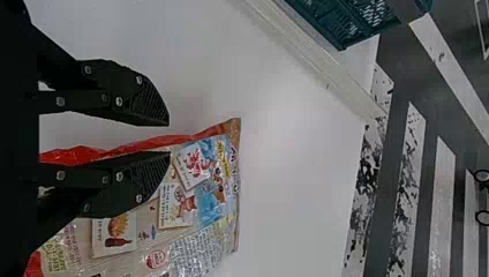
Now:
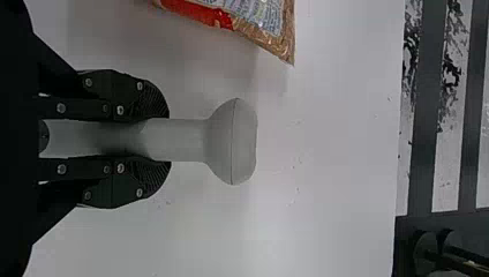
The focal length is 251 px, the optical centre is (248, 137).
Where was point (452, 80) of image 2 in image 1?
[403, 229]
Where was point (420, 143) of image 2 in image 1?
out of view
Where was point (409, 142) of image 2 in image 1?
out of view
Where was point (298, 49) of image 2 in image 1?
out of view
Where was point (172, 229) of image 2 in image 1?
out of view
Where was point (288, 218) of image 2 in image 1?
out of view
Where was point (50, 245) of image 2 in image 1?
out of view
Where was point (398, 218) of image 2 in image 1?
out of view
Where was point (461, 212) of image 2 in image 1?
out of view
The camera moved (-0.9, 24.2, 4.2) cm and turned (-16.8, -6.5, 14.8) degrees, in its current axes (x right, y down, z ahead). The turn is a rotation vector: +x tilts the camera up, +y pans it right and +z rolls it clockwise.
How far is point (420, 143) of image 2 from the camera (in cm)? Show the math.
Match in image 1: out of view, so can't triangulate
Depth ≈ 180.7 cm
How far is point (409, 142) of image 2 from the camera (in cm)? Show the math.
Match in image 1: out of view, so can't triangulate
Depth ≈ 174.4 cm
